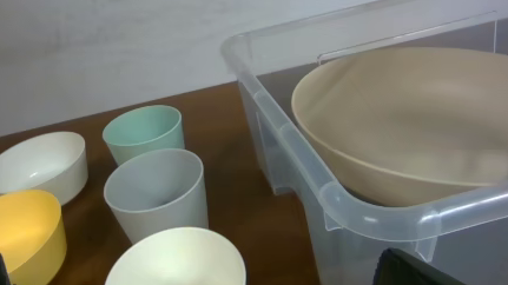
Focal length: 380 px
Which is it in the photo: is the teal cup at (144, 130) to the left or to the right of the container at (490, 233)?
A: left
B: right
A
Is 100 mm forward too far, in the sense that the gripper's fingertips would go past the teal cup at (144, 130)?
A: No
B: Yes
A
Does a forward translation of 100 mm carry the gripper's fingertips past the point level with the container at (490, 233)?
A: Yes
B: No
A
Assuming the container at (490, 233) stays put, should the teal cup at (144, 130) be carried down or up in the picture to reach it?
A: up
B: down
B
